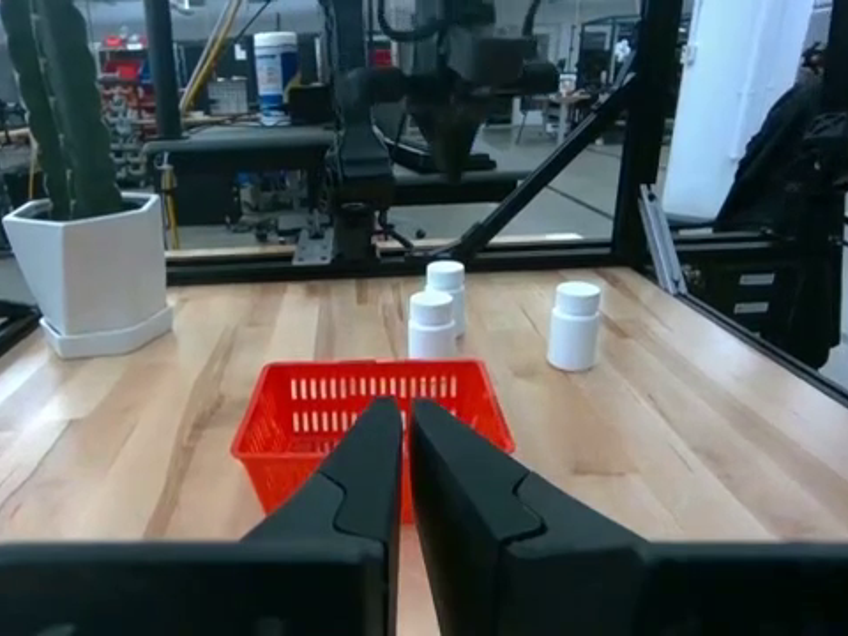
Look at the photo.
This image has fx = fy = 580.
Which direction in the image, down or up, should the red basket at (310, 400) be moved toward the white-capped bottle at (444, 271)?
Up.

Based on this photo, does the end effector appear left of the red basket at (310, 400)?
Nope.

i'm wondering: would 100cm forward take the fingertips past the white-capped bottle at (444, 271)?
Yep.

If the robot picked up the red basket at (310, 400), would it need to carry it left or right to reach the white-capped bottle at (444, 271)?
Right.

